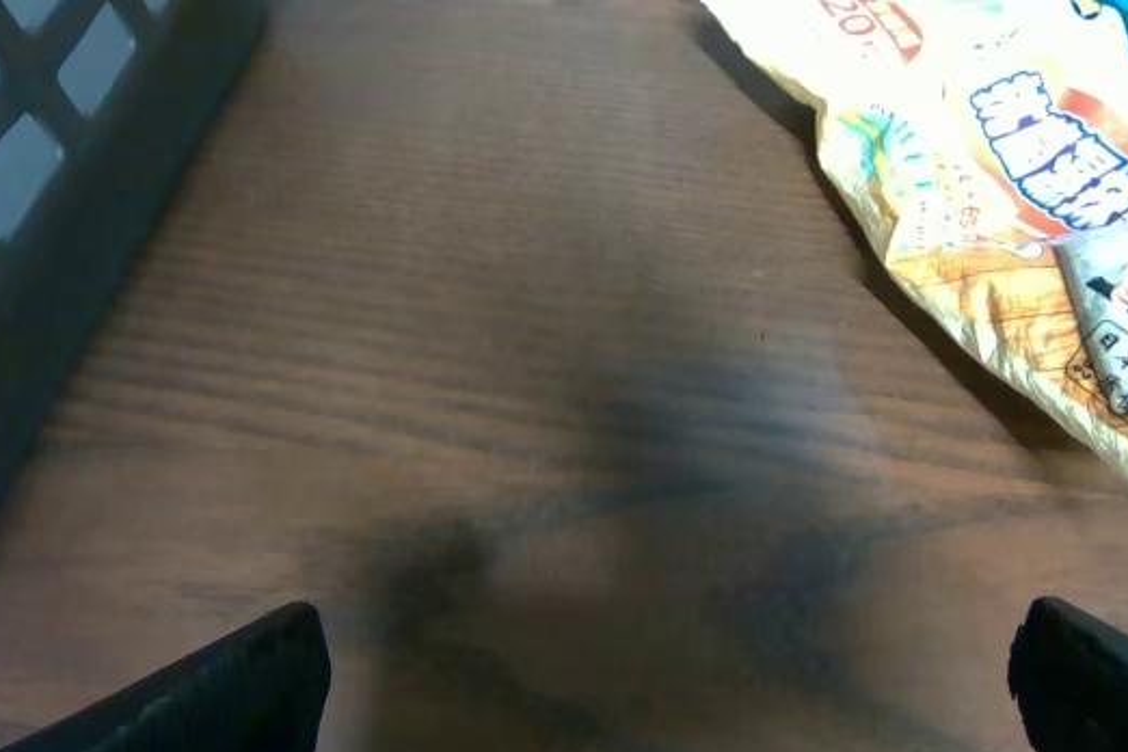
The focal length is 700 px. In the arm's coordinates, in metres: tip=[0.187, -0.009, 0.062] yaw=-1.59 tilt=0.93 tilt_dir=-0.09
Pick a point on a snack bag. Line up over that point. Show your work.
Snack bag: pixel (1055, 195)
Going straight down, the gripper lands at: (635, 680)
Error right in the picture ≈ 0.113 m
Error up in the picture ≈ 0.124 m
Picture right, in the arm's axes = (cos(yaw), sin(yaw)) = (cos(-1.59), sin(-1.59)) = (-0.019, -1.000)
Picture up, in the arm's axes = (-sin(yaw), cos(yaw)) = (1.000, -0.019)
Move = error right × picture right + error up × picture up = 0.113 × (-0.019, -1.000) + 0.124 × (1.000, -0.019) = (0.122, -0.115) m
Goal = tip + move = (0.187, -0.009) + (0.122, -0.115) = (0.309, -0.124) m
Length of the move = √(0.122² + (-0.115)²) = 0.168 m
Already lined up (within 0.02 m)? 0.168 ≥ 0.02, so no
